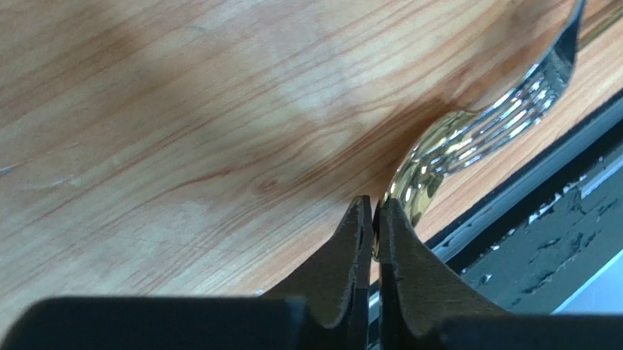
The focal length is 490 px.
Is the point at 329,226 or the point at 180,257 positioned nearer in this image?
the point at 180,257

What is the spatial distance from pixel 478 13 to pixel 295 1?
0.06 metres

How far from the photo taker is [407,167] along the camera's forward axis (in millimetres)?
151

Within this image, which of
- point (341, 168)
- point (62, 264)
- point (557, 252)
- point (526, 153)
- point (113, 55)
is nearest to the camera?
point (113, 55)

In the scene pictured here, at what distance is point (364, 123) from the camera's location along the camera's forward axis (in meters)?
0.14

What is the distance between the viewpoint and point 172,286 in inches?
5.57

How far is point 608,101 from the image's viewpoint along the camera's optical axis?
0.21 m

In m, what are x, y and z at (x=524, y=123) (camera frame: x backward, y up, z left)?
(-0.158, 0.017, -0.073)

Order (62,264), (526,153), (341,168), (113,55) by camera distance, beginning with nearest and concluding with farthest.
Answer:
1. (113,55)
2. (62,264)
3. (341,168)
4. (526,153)

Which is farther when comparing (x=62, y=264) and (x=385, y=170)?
(x=385, y=170)

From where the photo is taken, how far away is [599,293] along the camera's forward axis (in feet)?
1.13

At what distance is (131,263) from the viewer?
13.1 cm

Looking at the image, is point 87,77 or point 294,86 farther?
point 294,86

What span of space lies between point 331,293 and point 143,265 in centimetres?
7.0

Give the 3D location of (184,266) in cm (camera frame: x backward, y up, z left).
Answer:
(-14.0, -2.5, 3.4)

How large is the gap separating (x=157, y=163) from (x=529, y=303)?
0.776 feet

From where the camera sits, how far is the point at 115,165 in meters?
0.11

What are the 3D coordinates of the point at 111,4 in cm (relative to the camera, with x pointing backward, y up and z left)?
(-9.4, 3.2, 3.6)

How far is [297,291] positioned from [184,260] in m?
0.07

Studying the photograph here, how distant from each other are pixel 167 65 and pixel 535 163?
0.17 meters

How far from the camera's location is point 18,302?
0.400ft

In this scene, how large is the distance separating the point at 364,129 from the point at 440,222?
68 mm

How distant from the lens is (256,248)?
0.15 m
